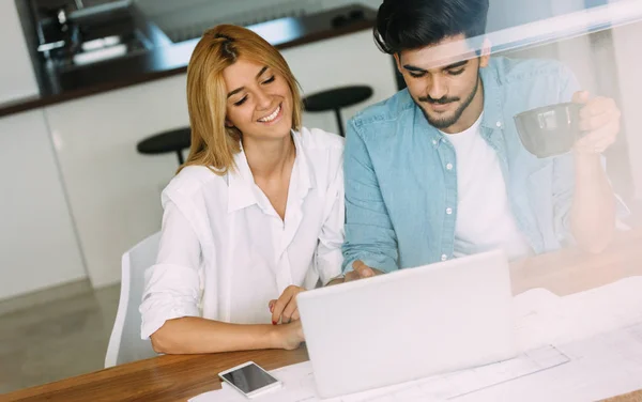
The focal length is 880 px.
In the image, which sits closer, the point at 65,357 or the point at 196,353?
the point at 196,353

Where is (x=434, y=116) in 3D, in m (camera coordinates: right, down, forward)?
(0.21, -0.16, 1.63)

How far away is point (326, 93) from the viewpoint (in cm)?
365

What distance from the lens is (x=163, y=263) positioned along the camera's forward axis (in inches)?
64.8

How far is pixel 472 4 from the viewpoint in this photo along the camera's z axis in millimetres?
1402

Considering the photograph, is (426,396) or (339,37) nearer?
(426,396)

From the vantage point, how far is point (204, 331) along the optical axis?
153 centimetres

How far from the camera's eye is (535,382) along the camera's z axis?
119cm

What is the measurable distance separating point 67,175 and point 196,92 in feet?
7.17

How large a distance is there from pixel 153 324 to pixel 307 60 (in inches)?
92.8

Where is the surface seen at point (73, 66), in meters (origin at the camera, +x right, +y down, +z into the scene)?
(-1.22, -0.66, 4.34)

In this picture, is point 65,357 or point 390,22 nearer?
point 390,22

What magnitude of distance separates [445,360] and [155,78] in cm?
266

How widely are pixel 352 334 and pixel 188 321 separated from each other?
18.0 inches

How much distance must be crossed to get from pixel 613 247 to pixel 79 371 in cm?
221

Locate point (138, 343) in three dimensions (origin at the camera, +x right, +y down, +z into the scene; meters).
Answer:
(-0.38, 0.30, 1.83)

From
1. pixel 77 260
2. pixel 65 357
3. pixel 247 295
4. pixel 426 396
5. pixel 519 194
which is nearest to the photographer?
pixel 426 396

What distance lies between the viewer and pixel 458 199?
1646mm

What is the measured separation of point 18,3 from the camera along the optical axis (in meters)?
4.06

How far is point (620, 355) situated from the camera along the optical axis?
1.21 metres

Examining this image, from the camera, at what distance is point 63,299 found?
12.6 ft

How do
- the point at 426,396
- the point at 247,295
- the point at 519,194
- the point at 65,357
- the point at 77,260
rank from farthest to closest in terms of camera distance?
the point at 77,260, the point at 65,357, the point at 247,295, the point at 519,194, the point at 426,396

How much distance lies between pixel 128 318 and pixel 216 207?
0.94 feet
